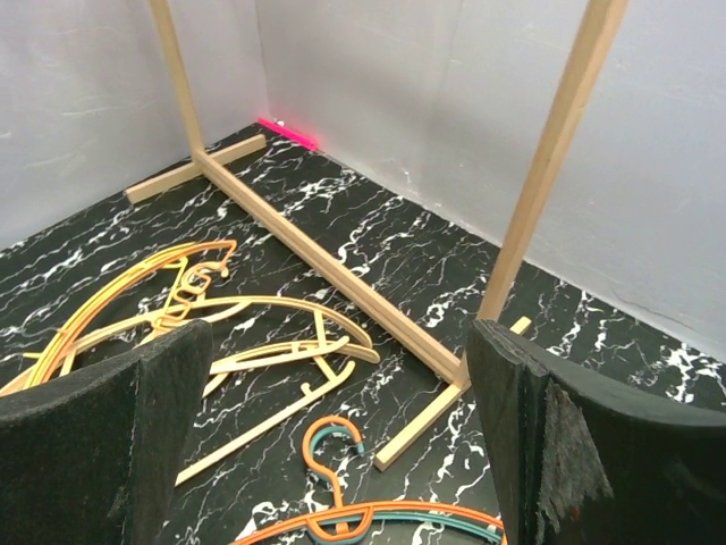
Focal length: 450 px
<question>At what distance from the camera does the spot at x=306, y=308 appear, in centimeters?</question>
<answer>Approx. 57.7cm.</answer>
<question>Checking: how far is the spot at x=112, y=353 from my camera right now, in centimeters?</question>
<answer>Approx. 55.2cm.</answer>
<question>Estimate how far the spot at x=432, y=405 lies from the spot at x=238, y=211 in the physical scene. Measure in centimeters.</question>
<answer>Approx. 45.1cm.</answer>
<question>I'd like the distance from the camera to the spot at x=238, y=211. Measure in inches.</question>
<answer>Approx. 29.1in.</answer>
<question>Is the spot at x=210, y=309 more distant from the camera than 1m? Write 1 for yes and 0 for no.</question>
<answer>0</answer>
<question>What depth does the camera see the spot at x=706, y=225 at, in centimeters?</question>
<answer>Approx. 51.1cm.</answer>
